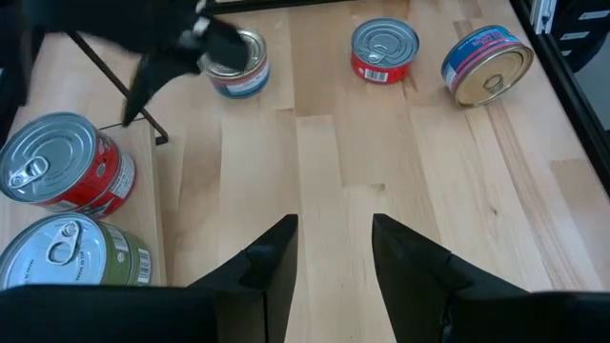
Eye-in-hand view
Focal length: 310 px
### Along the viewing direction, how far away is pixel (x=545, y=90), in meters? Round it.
0.39 meters

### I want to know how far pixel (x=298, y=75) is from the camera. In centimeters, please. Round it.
42 centimeters

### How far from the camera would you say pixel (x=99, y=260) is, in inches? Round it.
9 inches

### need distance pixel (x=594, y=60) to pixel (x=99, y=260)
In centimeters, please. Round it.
88 centimeters

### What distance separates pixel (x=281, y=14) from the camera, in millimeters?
466 millimeters

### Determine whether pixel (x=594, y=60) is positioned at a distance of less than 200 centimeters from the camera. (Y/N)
Y

